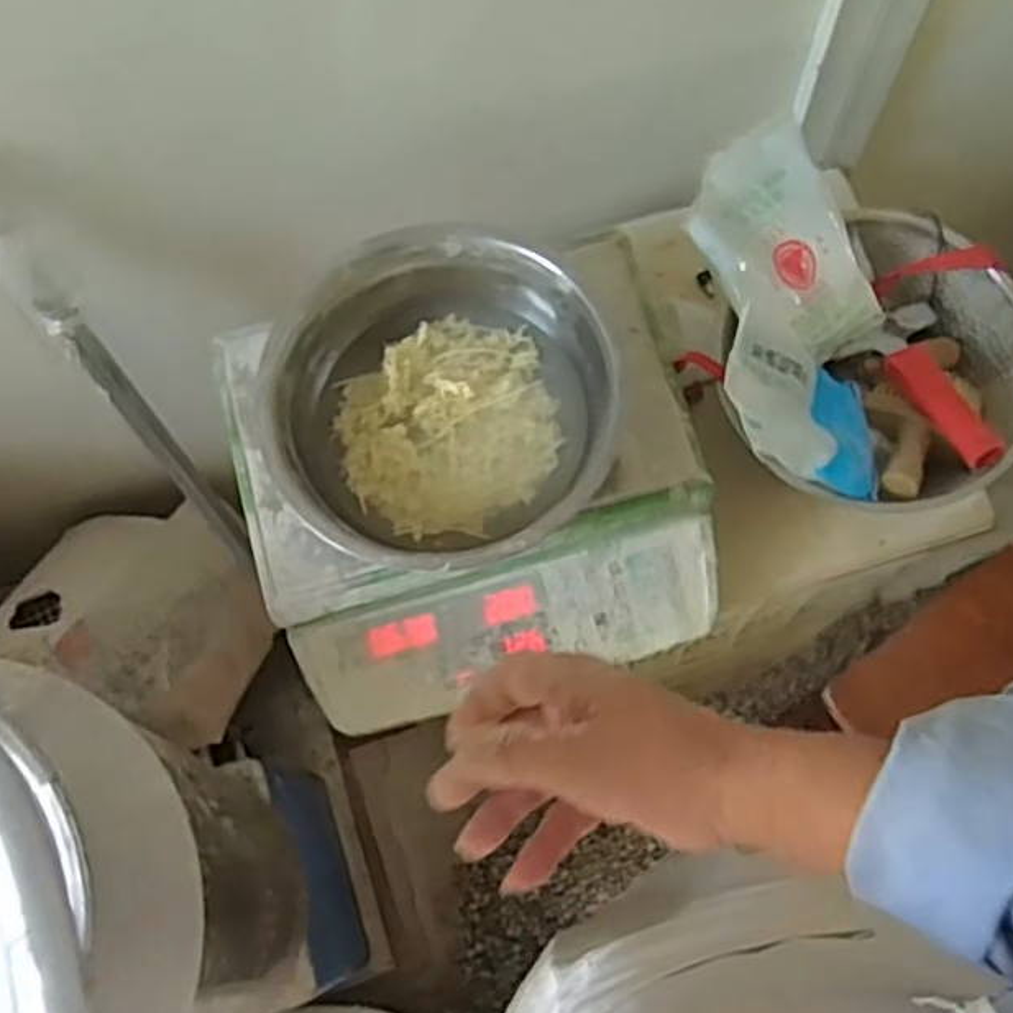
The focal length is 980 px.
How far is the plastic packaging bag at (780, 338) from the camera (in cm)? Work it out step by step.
Edges: (753, 129), (836, 495)
Real span ≈ 27.9 cm
Span in the image = sqrt((836 - 753)^2 + (495 - 129)^2) = 375 px
Depth = focal length * real span / span in the image = 980 * 27.9 / 375 = 72.9 cm
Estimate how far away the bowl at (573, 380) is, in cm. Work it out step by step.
Edges: (256, 396), (621, 396)
Real span ≈ 25.6 cm
Span in the image = 621 - 256 = 365 px
Depth = focal length * real span / span in the image = 980 * 25.6 / 365 = 68.7 cm
